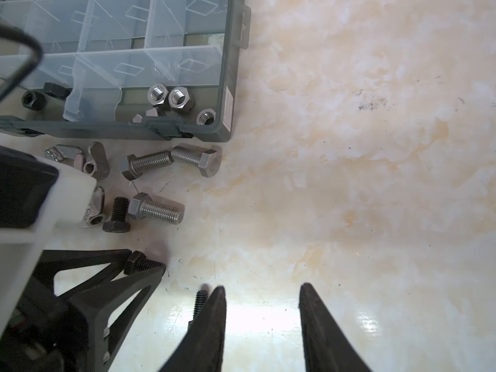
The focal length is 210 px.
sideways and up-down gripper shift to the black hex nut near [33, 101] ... left by 296 millimetres and up by 54 millimetres
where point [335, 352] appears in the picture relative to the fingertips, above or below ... below
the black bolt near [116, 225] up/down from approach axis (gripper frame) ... down by 47 millimetres
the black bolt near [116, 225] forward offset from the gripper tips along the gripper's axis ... 111 millimetres
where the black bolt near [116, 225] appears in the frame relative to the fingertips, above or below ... above
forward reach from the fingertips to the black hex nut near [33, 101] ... 213 millimetres
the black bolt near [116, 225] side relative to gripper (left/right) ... left
